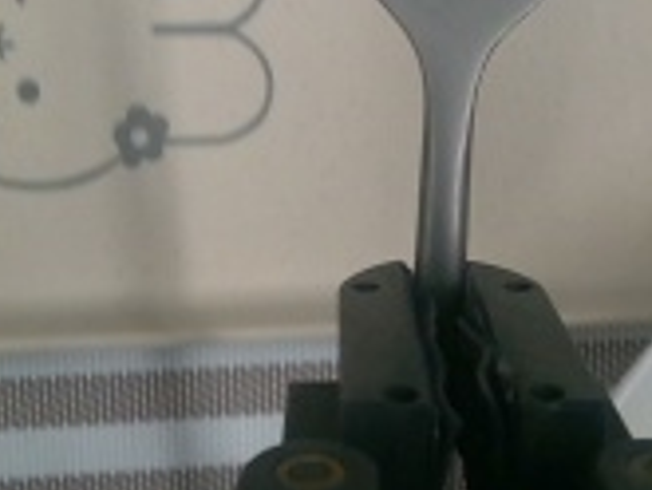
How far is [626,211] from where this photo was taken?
0.19 meters

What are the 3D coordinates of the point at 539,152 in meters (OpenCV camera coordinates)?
(0.048, -0.021, 0.191)

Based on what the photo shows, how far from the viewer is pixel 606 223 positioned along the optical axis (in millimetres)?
194

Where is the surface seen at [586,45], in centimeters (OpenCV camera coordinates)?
(5.8, -4.4, 18.9)

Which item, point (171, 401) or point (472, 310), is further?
point (171, 401)

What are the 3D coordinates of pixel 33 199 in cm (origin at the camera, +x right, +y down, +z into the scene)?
(-6.1, -0.9, 18.2)

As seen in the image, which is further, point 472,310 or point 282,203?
point 282,203

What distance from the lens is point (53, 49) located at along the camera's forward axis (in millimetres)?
179

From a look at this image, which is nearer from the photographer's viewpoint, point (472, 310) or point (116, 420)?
point (472, 310)

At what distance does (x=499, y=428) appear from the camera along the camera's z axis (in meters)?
0.08

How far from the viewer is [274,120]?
0.606 feet

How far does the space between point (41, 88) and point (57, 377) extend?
0.201 feet

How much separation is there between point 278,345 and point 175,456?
3.4 centimetres

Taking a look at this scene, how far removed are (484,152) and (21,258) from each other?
0.10 m

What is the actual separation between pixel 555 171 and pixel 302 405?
4.74 inches

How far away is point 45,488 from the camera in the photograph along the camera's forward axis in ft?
0.62

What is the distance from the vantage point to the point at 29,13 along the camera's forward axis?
0.582 feet

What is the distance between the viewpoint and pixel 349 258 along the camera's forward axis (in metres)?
0.19

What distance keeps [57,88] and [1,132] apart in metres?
0.01

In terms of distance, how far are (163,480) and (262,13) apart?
10.4 centimetres

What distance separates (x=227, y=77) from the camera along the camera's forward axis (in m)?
0.18
